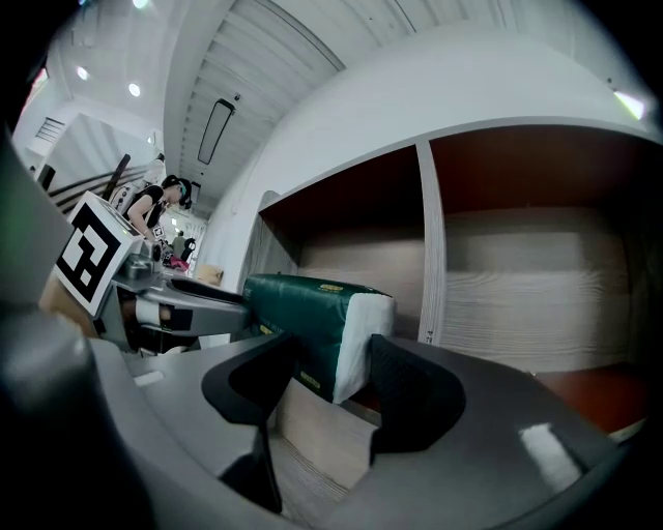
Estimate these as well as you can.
<question>Determine whether the spot at [233, 211] is located at a distance greater than 2000 millimetres from the camera. Write 1 for yes and 0 for no.</question>
<answer>0</answer>
<question>Determine whether the spot at [222, 271] is located at a distance greater than 500 millimetres from the camera. Write 1 for yes and 0 for no.</question>
<answer>1</answer>
<question>Determine whether the spot at [262, 238] is located at a distance greater than 600 millimetres from the camera. Write 1 for yes and 0 for no.</question>
<answer>0</answer>
